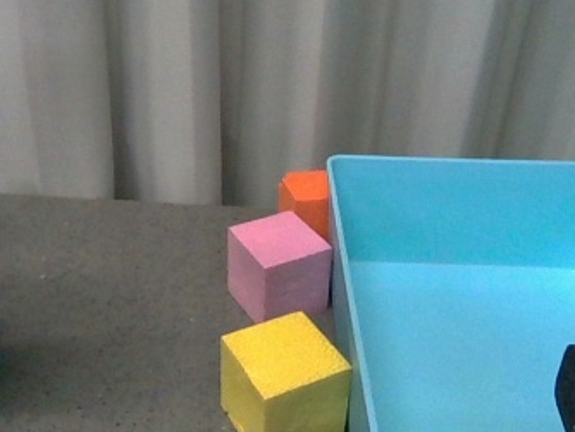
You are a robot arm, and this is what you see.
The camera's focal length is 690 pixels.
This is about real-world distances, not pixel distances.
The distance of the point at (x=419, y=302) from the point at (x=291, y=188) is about 5.6 inches.
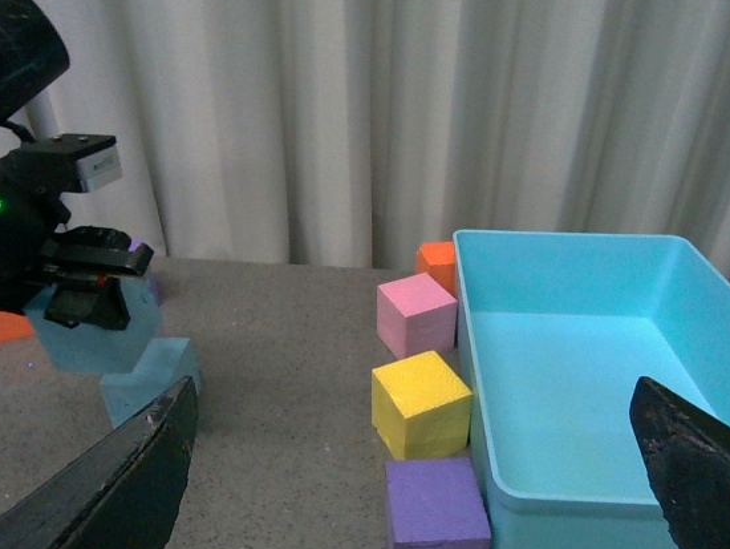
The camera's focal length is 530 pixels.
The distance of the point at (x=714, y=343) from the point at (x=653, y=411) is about 18.4 inches.
